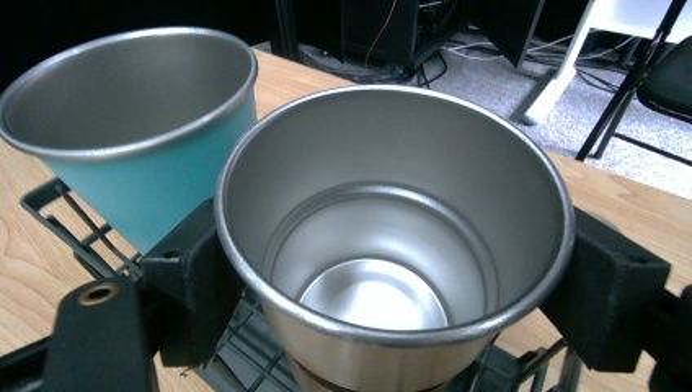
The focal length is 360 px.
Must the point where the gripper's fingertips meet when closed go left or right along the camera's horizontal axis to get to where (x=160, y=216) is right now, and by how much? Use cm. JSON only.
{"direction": "left", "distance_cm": 7.4}

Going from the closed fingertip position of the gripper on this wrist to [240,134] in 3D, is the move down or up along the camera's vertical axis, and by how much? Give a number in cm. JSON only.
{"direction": "up", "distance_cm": 2.8}

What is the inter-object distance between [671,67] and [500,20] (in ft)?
3.029

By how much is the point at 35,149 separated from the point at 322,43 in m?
1.473

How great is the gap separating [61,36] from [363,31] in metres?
0.972

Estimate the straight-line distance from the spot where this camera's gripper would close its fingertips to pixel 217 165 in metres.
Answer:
0.056

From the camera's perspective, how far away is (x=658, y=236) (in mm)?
263

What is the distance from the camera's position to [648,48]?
752 mm

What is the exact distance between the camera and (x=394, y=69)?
1628mm

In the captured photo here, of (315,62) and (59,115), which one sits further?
(315,62)

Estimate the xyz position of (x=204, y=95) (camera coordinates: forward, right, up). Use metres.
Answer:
(0.169, -0.067, 0.048)

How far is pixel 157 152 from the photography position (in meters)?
0.103

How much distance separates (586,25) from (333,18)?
983mm

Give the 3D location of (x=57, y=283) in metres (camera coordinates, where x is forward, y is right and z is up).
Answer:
(0.251, -0.205, -0.063)

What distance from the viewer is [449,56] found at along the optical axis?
70.68 inches

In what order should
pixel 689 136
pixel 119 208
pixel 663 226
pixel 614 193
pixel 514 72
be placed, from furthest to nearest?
pixel 514 72 → pixel 689 136 → pixel 614 193 → pixel 663 226 → pixel 119 208

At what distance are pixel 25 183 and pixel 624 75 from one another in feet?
6.841

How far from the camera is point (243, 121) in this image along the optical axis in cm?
12.5

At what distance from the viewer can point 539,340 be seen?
21.3 centimetres

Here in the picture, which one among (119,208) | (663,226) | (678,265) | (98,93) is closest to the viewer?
(119,208)

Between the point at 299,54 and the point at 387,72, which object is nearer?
the point at 299,54

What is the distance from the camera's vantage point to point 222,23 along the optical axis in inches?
51.78

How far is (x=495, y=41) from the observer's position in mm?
1607

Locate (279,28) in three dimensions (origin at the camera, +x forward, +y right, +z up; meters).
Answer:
(1.402, -0.260, 0.662)

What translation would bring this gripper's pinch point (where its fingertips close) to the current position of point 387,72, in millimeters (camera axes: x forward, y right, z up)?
(1526, 186, 575)

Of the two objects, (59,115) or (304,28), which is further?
(304,28)

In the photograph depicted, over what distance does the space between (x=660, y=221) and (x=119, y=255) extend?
0.382m
